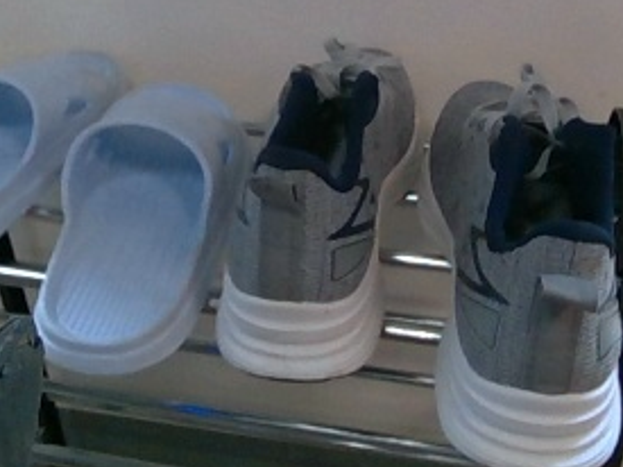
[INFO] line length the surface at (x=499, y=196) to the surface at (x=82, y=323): 21.4cm
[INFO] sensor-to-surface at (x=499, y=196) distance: 39.0cm
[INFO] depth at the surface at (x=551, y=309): 36.2cm
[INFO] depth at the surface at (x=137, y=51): 63.4cm
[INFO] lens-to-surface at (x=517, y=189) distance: 39.9cm
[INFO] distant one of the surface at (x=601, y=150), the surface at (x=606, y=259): The surface at (x=601, y=150)
